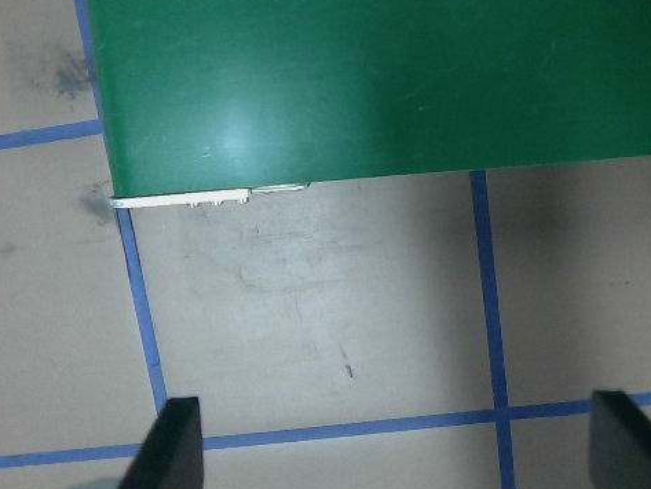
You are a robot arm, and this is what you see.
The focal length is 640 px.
the belt ahead of fingertips along the tool axis: 196 millimeters.
fingertip line-up move for the belt: 45 millimeters to the right, 120 millimeters up.
